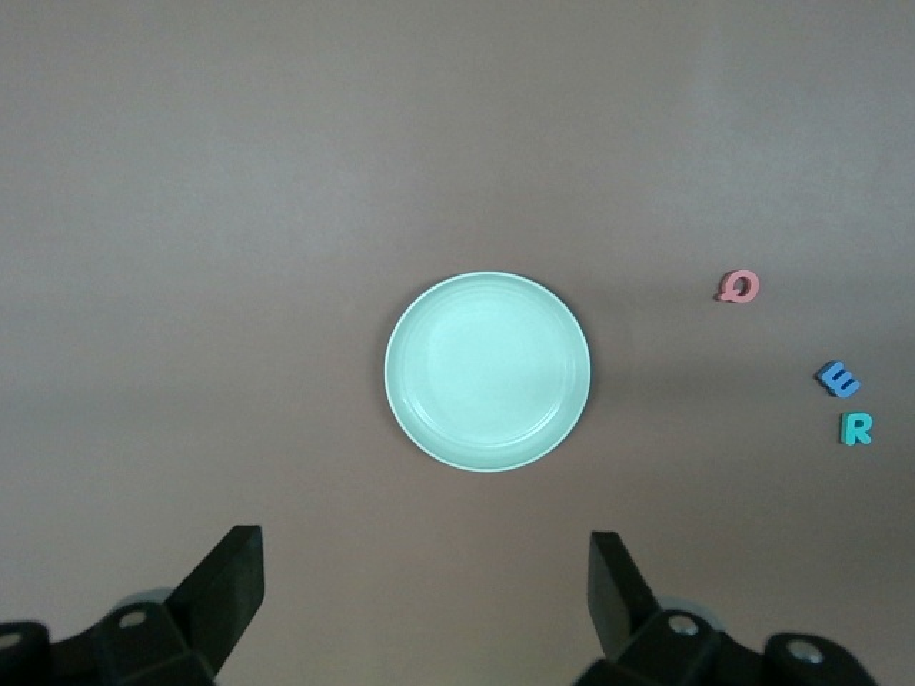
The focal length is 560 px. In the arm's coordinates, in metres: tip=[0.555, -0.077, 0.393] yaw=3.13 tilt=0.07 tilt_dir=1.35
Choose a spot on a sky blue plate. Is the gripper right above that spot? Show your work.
Sky blue plate: at (488, 360)
Where the gripper would land: (458, 348)
Gap right in the image ≈ 0.030 m
Gap up in the image ≈ -0.014 m
Image right, in the arm's axes = (cos(yaw), sin(yaw)) = (cos(3.13), sin(3.13)) = (-1.000, 0.012)
Image up, in the arm's axes = (-sin(yaw), cos(yaw)) = (-0.012, -1.000)
Move = gap right × image right + gap up × image up = 0.030 × (-1.000, 0.012) + (-0.014) × (-0.012, -1.000) = (-0.030, 0.014) m
Target = tip + move = (0.555, -0.077) + (-0.030, 0.014) = (0.525, -0.063) m
Length of the move = √((-0.030)² + 0.014²) = 0.033 m
Lined up (within 0.02 m)? 0.033 ≥ 0.02, so no
